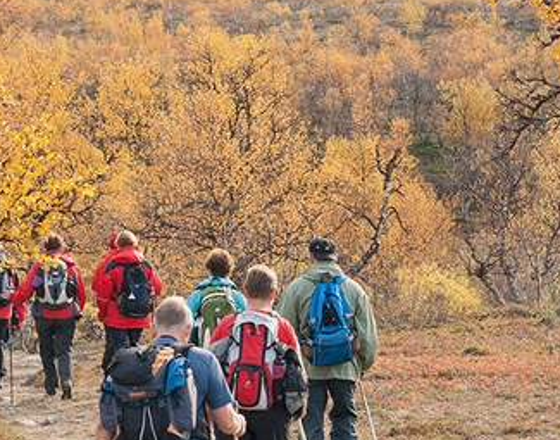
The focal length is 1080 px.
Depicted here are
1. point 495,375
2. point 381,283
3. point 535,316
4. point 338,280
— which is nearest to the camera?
point 338,280

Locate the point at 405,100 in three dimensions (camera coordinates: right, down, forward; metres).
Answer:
(9.16, -8.69, 80.67)

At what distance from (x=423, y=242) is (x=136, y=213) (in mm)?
21717

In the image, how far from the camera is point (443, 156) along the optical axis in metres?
68.2

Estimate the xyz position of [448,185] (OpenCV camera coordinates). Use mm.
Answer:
(9636, -1947, 63048)

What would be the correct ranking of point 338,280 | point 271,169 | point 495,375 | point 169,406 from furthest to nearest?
point 271,169, point 495,375, point 338,280, point 169,406

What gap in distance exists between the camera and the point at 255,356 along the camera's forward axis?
980 cm

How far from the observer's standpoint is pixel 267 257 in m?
23.7

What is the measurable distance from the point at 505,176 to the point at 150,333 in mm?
17144

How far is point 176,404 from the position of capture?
776 centimetres

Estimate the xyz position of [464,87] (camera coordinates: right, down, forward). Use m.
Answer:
(12.19, -8.79, 73.53)

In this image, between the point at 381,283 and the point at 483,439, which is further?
the point at 381,283

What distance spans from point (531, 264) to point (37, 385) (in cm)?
2409

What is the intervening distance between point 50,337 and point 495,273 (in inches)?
1131

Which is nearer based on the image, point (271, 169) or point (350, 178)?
point (271, 169)

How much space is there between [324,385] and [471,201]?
164 ft

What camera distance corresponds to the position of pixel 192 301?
12738 millimetres

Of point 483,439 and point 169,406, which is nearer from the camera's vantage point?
point 169,406

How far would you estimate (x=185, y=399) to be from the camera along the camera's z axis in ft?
25.6

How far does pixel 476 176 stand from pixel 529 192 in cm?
1261

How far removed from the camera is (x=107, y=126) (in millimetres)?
45132

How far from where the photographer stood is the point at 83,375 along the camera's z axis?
75.6 ft

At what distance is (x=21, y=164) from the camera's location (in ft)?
30.9
